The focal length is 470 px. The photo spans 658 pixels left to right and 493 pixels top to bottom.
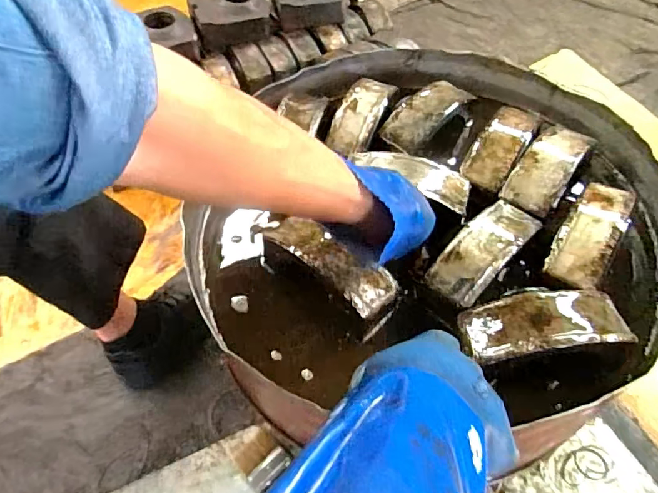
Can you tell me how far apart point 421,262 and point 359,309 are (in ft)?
0.384

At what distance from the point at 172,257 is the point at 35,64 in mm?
847

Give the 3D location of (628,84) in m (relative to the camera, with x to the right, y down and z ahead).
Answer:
(0.870, -0.472, 1.379)

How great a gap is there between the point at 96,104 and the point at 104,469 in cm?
72.1

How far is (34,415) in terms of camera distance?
828 mm

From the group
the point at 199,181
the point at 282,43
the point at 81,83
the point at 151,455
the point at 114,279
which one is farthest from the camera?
the point at 282,43

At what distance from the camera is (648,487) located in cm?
70.9

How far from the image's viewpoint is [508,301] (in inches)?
18.39

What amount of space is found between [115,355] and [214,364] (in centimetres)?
16.7

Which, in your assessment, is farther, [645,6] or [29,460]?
[645,6]

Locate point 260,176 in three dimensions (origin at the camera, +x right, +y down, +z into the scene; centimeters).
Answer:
(-5.0, -5.1, 34.9)

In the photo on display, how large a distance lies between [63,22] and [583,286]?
0.505m

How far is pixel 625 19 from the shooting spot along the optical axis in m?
1.601

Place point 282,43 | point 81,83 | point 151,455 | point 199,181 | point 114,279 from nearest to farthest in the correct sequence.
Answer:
1. point 81,83
2. point 199,181
3. point 114,279
4. point 151,455
5. point 282,43

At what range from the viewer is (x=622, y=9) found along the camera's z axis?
1.634m

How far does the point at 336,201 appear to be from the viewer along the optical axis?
407mm

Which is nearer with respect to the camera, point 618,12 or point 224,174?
point 224,174

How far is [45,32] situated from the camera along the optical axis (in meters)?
0.225

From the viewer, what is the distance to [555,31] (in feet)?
5.043

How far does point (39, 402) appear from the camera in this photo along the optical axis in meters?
0.842

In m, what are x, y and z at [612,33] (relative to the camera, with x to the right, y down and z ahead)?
(0.925, -0.694, 1.547)

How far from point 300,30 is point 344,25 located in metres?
0.117

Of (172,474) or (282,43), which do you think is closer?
(172,474)
